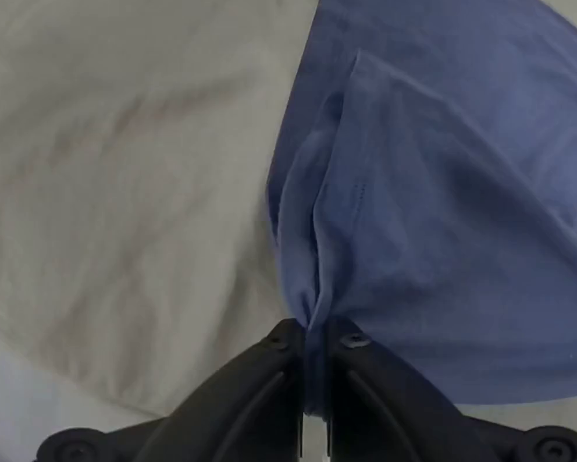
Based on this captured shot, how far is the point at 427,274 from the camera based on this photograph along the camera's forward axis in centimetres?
14.8

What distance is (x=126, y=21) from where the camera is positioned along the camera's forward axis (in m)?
0.15

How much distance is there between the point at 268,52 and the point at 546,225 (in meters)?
0.19

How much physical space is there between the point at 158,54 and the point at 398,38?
0.14 meters

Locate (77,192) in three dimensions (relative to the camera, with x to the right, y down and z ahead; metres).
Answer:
(-0.098, -0.014, 0.133)

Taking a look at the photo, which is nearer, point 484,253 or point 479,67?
point 484,253

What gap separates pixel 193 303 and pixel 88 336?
0.05 meters

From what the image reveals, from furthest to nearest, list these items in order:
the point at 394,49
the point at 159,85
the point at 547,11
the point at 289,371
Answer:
the point at 547,11 → the point at 394,49 → the point at 159,85 → the point at 289,371

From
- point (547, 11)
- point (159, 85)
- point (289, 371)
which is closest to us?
point (289, 371)

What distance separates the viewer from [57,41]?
5.58 inches

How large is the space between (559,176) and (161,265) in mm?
249

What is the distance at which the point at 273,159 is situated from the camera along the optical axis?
0.491 feet

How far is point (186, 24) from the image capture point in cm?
15.5

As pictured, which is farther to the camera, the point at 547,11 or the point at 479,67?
the point at 547,11

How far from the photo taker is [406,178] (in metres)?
0.15

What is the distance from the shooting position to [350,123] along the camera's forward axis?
15.6cm

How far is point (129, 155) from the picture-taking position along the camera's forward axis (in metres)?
0.14

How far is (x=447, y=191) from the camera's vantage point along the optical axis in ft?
0.52

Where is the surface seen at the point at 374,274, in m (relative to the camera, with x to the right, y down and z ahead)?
(0.038, 0.020, 0.144)

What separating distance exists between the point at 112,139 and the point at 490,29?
0.885ft

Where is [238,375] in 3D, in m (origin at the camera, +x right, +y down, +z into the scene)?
(-0.013, 0.037, 0.080)

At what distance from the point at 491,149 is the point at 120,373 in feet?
0.73
